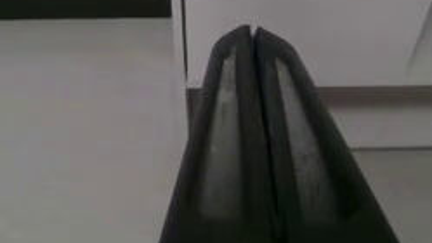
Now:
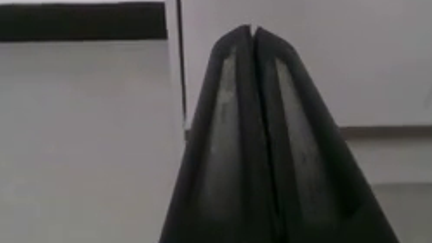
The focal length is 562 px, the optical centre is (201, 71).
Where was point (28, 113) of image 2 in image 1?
[39, 83]
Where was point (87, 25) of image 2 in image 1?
[94, 2]
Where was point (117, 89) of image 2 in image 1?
[122, 61]
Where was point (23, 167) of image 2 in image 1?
[34, 132]
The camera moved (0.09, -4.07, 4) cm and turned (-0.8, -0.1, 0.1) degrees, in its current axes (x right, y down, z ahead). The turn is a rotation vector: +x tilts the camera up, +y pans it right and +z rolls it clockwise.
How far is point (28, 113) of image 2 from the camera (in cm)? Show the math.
In image 1: (39, 83)
Lens distortion: small
With the camera's turn undone = (39, 83) rotated by (0.8, 0.1, -0.1) degrees = (40, 75)
Shift in y = 75 - 113 = -38 px
Pixels from centre = 75 - 71 = 4 px
Depth = (focal length * move down - pixels from centre * move ahead) / shift = (562 * (-4.07) - 4 * 4) / (-38) = (-2287.34 - 16) / (-38) = -2303.34 / (-38) = 60.6 cm
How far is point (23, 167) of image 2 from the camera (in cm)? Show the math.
In image 1: (34, 132)
Lens distortion: small
With the camera's turn undone = (34, 132) rotated by (0.8, 0.1, -0.1) degrees = (35, 124)
Shift in y = 124 - 167 = -43 px
Pixels from centre = 124 - 71 = 53 px
Depth = (focal length * move down - pixels from centre * move ahead) / shift = (562 * (-4.07) - 53 * 4) / (-43) = (-2287.34 - 212) / (-43) = -2499.34 / (-43) = 58.1 cm
